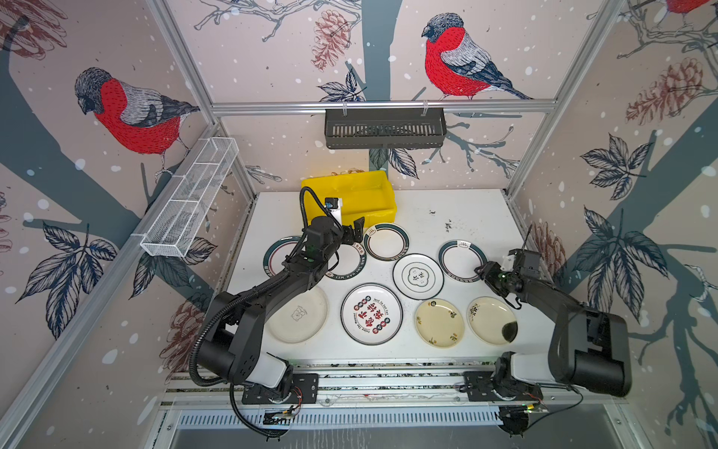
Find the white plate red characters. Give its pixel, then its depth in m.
(371, 314), 0.880 m
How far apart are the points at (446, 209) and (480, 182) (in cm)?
22.2
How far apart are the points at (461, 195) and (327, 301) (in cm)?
77.0
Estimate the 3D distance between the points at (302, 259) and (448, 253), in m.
0.589
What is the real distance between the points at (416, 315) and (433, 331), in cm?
6.7
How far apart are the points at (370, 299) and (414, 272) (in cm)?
19.1
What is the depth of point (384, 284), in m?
0.948
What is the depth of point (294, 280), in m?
0.581
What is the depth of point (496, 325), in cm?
85.2
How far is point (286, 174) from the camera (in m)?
1.226
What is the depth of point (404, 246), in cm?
104.8
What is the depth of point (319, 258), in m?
0.687
